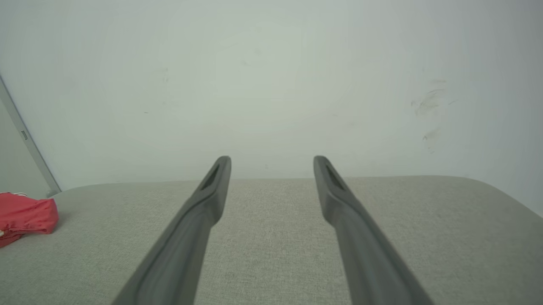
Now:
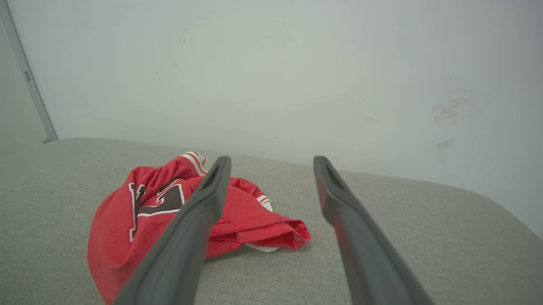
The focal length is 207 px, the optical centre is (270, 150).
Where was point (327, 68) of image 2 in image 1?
[304, 84]
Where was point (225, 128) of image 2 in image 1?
[219, 155]
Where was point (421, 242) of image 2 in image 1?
[413, 238]
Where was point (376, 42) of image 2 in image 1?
[344, 52]
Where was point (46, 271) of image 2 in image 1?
out of view
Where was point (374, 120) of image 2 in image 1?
[358, 124]
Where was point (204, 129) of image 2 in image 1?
[199, 159]
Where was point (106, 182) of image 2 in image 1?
[109, 228]
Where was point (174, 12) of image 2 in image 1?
[154, 55]
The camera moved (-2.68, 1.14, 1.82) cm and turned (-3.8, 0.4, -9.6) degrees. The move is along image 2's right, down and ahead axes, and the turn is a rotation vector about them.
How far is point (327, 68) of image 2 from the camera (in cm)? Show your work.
In image 1: (304, 84)
Lens distortion: small
Corrected for the turn = (304, 84) rotated by (3.8, -0.4, 9.6) degrees = (315, 75)
Shift in x = 315 - 327 = -12 px
Pixels from centre = 315 - 270 = 45 px
Depth = (focal length · move right - pixels from centre · move ahead) / shift = (207 · (-2.68) - 45 · 1.82) / (-12) = (-554.76 - 81.9) / (-12) = -636.66 / (-12) = 53.1 cm
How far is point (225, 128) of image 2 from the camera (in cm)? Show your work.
In image 1: (219, 155)
Lens distortion: small
Corrected for the turn = (219, 155) rotated by (3.8, -0.4, 9.6) degrees = (218, 133)
Shift in x = 218 - 225 = -7 px, too small to triangulate
Depth ≈ 67.3 cm
